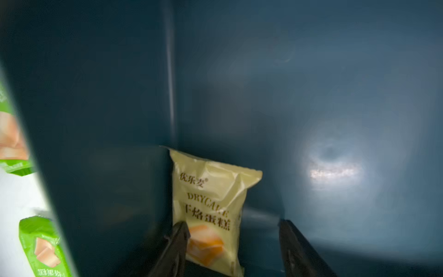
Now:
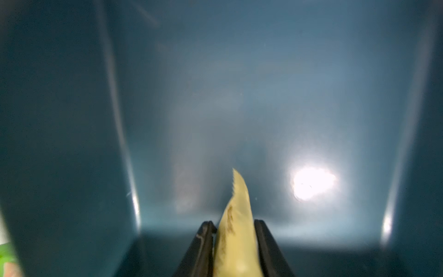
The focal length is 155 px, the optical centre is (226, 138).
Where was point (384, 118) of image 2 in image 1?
out of view
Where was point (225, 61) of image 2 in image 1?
[327, 58]
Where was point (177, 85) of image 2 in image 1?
[252, 80]
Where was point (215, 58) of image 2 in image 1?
[314, 52]
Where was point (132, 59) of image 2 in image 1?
[196, 38]
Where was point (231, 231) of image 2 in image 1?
moved
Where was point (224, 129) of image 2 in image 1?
[303, 144]
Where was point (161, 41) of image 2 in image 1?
[242, 17]
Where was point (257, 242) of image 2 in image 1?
on the gripper
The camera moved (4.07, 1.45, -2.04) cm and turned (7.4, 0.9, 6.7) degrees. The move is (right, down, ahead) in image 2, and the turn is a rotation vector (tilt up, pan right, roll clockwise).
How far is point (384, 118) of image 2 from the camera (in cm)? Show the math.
In image 1: out of view, so can't triangulate
Depth by eye: about 8.8 cm
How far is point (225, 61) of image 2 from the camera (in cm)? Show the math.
In image 1: (327, 58)
Lens distortion: small, but non-square pixels can throw off triangulation
Depth by eye: about 9.3 cm
